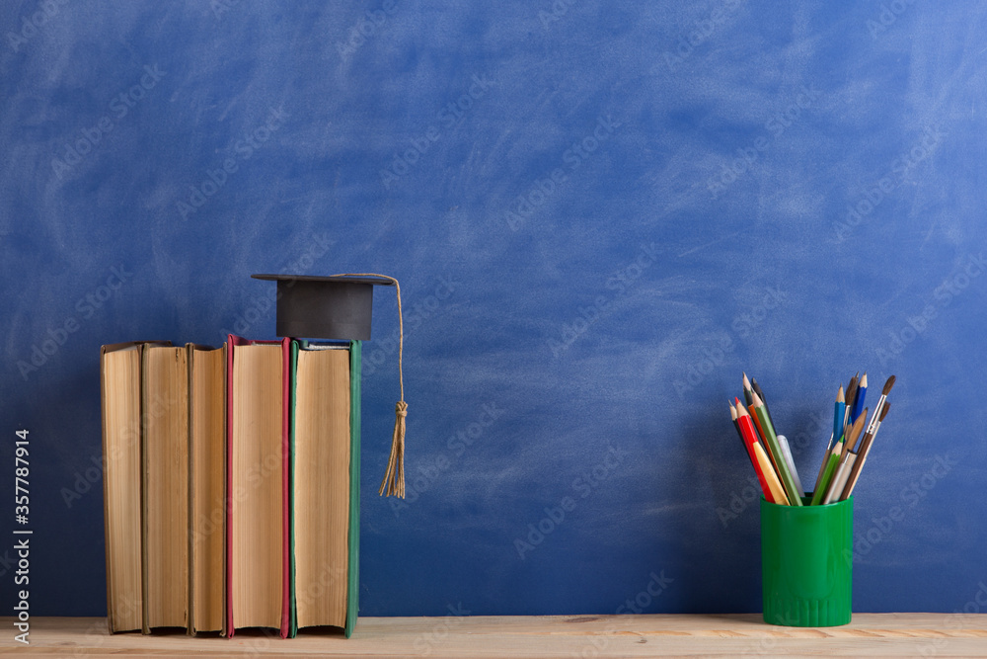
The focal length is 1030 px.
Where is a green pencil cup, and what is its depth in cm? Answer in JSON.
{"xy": [806, 563], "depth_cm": 75.0}
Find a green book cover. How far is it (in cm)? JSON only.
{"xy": [353, 483], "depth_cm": 73.7}
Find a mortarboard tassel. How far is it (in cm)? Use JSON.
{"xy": [401, 411], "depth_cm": 77.0}
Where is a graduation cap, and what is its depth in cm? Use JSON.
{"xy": [343, 324], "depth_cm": 73.0}
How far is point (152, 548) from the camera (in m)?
0.73
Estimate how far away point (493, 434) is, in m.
0.82
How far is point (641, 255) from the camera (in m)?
0.82
